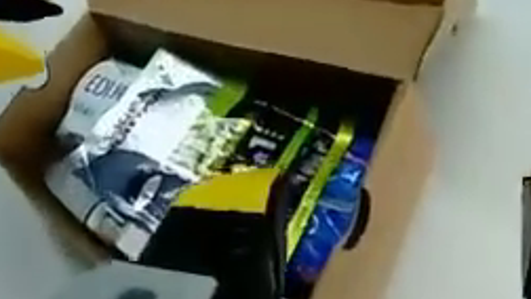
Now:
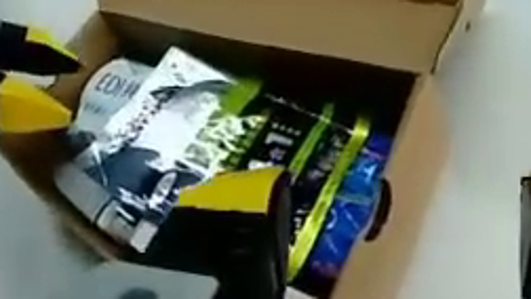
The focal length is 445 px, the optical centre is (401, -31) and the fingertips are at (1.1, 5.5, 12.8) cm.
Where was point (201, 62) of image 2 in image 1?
[187, 64]
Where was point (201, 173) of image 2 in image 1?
[187, 176]
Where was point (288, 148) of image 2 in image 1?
[272, 152]
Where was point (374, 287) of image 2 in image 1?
[353, 293]
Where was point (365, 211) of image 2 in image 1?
[346, 218]
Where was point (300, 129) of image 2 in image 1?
[284, 133]
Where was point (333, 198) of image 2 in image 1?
[315, 204]
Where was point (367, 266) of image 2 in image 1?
[346, 272]
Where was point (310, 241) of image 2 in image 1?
[292, 246]
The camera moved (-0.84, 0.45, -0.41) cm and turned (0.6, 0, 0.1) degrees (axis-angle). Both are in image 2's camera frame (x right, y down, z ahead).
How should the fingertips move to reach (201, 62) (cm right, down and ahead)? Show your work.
Match in image 1: (187, 64)
Lens distortion: too large to triangulate
Depth ≈ 27.7 cm
Right of the camera ≈ -13.7 cm
Down from the camera ≈ 6.3 cm
From the fingertips = (right, down, depth) − fingertips = (-13.7, 6.3, 27.7) − (1.1, 5.5, 12.8) = (-14.8, 0.8, 14.9) cm
Between the fingers? no
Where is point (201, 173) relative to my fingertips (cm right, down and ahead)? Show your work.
Match in image 1: (187, 176)
Lens distortion: too large to triangulate
Depth ≈ 20.8 cm
Right of the camera ≈ -11.0 cm
Down from the camera ≈ 11.2 cm
From the fingertips = (right, down, depth) − fingertips = (-11.0, 11.2, 20.8) − (1.1, 5.5, 12.8) = (-12.1, 5.7, 8.0) cm
Between the fingers? no
